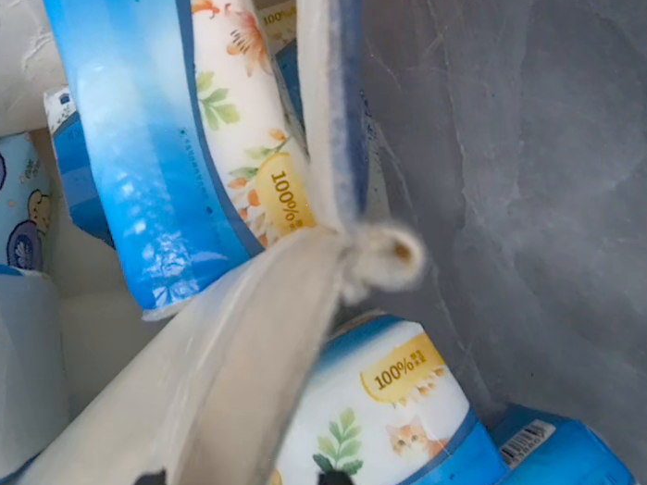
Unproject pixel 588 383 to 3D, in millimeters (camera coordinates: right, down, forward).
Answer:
(134, 65, 357)

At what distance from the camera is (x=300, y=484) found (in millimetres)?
257

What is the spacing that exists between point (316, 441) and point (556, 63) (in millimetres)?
252

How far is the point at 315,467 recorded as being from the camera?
25.9cm

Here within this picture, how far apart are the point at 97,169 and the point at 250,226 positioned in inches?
1.99

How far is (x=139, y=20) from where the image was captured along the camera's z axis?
7.11 inches

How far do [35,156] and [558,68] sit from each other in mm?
300

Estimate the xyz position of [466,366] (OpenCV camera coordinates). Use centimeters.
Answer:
(7.3, 5.8, 35.5)

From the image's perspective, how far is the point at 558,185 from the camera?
369 mm

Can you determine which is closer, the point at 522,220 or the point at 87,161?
the point at 87,161

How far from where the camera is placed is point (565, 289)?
1.189 feet

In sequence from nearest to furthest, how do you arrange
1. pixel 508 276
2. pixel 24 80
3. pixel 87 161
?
pixel 87 161, pixel 24 80, pixel 508 276

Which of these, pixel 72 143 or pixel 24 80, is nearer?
pixel 72 143

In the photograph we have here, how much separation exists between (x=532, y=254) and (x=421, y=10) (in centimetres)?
14.9

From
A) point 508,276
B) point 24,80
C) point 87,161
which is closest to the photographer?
point 87,161

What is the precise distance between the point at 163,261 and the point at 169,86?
50 mm

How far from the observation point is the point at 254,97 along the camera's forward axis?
18.6 centimetres

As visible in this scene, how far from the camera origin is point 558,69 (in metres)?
0.378

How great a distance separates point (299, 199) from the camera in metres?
0.189

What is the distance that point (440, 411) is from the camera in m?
0.262

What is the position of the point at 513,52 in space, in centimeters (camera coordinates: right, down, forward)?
(11.1, -10.8, 37.9)

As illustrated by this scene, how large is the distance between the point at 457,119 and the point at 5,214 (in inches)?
9.96
